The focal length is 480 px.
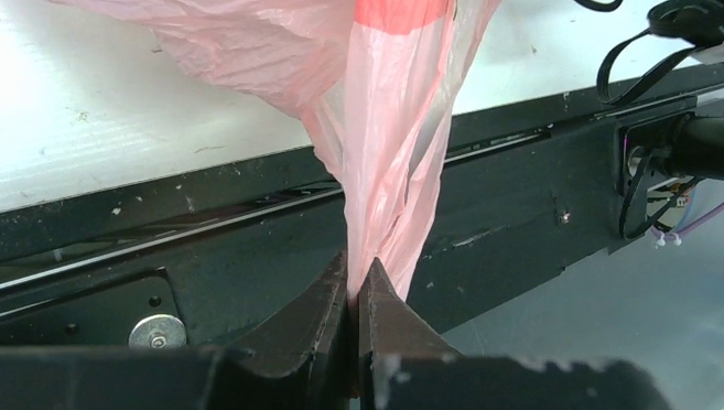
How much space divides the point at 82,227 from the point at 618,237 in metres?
0.47

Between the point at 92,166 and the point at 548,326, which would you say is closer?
the point at 92,166

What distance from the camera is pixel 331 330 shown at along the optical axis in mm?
88

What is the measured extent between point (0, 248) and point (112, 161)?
2.54 inches

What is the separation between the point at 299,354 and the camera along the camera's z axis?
0.241ft

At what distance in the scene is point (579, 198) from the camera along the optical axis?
43.8cm

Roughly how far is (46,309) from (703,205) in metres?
0.66

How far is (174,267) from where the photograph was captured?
268 millimetres

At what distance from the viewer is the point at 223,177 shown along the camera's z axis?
0.28 metres

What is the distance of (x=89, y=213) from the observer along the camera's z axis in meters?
0.24

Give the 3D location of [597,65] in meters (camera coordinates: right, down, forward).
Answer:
(0.210, -0.124, 0.417)

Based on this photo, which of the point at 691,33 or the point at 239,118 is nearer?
the point at 691,33

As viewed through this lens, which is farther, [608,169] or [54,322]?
[608,169]

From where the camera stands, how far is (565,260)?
446mm

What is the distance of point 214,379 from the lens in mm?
36

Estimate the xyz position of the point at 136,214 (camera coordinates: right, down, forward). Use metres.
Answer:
(-0.120, 0.005, 0.257)

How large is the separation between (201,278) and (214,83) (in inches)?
4.33
